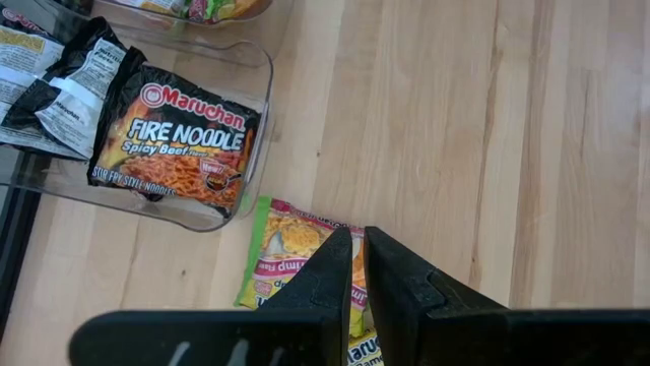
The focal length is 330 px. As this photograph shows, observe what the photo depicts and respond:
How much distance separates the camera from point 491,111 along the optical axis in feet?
1.270

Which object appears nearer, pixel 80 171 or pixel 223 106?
pixel 223 106

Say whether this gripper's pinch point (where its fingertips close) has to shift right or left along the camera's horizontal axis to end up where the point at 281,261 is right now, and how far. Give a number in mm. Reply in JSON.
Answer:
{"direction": "left", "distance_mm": 57}

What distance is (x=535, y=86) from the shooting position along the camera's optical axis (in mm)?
392

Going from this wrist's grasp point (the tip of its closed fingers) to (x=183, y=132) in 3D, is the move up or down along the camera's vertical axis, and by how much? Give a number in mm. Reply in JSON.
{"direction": "up", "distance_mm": 70}

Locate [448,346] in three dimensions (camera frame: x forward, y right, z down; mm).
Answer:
(48, 18, 23)

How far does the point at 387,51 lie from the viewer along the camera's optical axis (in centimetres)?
39.3

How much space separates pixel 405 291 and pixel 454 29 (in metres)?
0.420

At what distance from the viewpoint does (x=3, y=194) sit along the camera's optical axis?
35.3 centimetres

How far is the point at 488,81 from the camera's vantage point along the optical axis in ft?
1.285

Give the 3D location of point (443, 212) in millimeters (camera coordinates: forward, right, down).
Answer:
(371, 131, 30)

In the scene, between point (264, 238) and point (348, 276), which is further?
point (264, 238)

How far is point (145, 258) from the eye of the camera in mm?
356

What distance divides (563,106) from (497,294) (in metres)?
0.237

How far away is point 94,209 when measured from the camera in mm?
361

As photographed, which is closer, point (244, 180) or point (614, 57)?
point (244, 180)

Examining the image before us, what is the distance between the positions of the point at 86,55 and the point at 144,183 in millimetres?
126

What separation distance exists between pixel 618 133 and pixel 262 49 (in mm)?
435

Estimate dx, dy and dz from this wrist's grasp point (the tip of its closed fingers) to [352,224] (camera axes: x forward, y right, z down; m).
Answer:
(0.257, 0.018, 0.023)

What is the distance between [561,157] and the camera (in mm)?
383

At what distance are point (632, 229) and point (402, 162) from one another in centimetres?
27.6

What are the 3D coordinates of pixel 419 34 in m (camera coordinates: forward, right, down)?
(0.397, 0.112, -0.185)

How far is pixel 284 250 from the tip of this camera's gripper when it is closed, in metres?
0.235

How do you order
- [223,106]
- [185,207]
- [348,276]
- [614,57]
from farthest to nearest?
1. [614,57]
2. [185,207]
3. [223,106]
4. [348,276]

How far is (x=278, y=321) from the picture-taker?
0.034m

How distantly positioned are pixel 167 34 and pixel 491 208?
0.429 m

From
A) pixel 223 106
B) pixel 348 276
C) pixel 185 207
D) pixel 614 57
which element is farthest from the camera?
pixel 614 57
